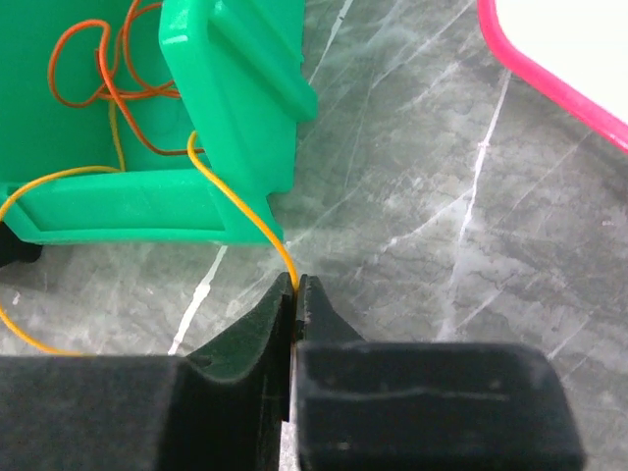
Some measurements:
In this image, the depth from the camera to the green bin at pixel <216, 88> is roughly 11cm.
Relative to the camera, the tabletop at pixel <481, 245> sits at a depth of 14cm.
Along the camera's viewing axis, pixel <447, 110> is 15cm out.
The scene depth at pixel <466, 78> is 15cm.
